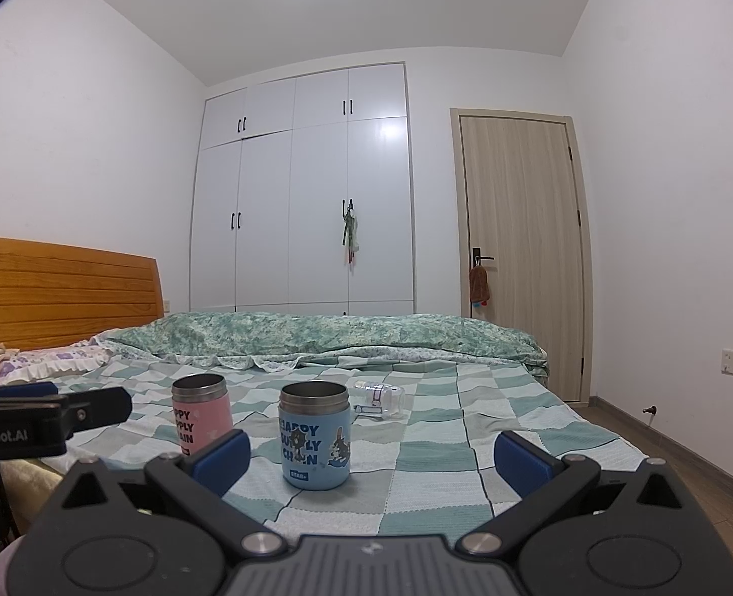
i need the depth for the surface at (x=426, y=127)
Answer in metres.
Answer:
Approx. 2.477 metres.
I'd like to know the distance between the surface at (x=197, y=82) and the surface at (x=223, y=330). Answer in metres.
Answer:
Approx. 2.602 metres.
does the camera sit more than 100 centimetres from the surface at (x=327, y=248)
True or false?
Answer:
True.
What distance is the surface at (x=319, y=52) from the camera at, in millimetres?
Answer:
Approx. 2596 millimetres.
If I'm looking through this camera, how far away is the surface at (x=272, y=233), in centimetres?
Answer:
Approx. 262.6 centimetres.
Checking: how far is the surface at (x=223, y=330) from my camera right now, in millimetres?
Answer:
Approx. 1476 millimetres.
